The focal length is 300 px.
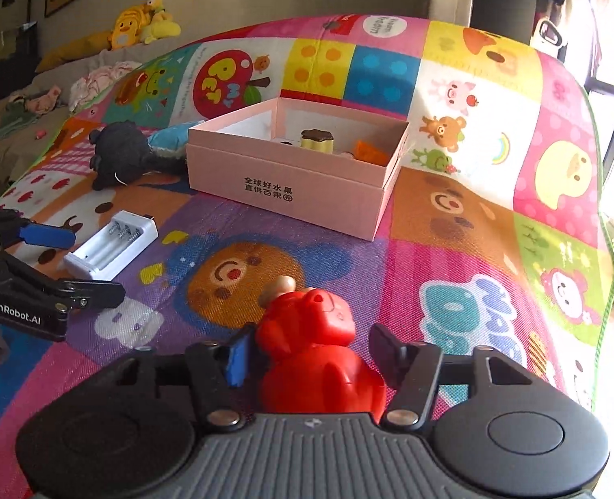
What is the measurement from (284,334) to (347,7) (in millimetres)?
1330

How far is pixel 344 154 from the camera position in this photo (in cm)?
34.7

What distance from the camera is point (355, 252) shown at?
0.246m

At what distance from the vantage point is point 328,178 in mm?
239

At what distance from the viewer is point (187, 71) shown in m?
0.456

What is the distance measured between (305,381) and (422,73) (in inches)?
17.31

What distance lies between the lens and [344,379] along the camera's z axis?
0.097 m

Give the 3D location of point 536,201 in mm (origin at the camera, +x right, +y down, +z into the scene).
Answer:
(372, -81, 384)

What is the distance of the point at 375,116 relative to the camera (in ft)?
1.225

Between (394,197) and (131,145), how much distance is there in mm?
305

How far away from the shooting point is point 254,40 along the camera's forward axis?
0.426 m

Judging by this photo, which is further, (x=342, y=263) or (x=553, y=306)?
(x=553, y=306)

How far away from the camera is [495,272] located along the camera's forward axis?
0.239m

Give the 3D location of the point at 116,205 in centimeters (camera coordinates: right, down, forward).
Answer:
(-20.7, -4.8, 28.0)

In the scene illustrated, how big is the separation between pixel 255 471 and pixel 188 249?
213mm

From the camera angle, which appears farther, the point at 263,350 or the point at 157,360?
the point at 263,350

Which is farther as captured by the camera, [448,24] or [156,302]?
[448,24]

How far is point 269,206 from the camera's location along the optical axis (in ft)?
0.917

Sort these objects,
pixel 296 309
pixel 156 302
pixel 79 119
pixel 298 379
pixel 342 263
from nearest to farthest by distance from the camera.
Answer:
pixel 298 379 → pixel 296 309 → pixel 156 302 → pixel 342 263 → pixel 79 119

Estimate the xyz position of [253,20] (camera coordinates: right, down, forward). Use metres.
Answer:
(-0.242, -1.013, 1.046)

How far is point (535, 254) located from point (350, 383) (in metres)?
0.390

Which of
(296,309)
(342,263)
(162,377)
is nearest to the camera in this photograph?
(162,377)

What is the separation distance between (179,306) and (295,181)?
138mm
